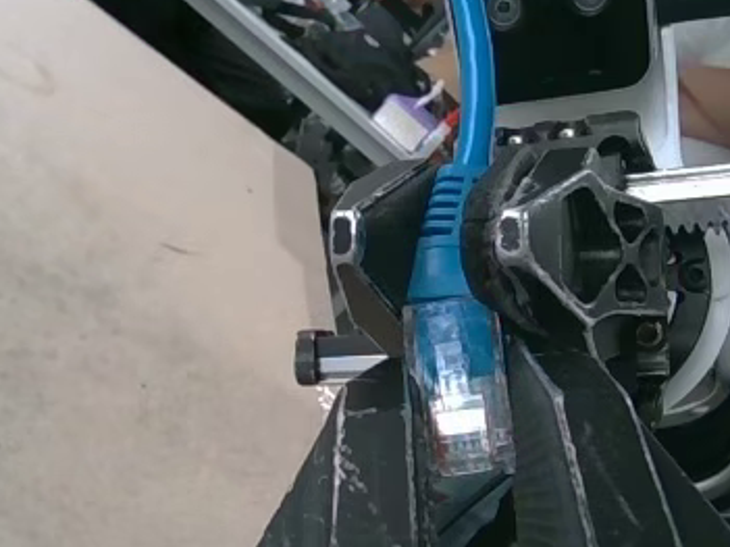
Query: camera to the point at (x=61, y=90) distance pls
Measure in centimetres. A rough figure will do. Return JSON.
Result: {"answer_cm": 49}
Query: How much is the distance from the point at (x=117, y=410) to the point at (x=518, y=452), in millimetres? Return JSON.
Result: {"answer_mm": 239}
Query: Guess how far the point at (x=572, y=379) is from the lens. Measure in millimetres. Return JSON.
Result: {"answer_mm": 82}
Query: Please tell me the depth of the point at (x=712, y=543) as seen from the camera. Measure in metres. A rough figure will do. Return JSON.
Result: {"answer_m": 0.06}
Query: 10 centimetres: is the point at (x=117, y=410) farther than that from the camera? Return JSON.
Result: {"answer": true}
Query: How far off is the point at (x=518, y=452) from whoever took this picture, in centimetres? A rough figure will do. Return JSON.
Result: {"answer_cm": 8}
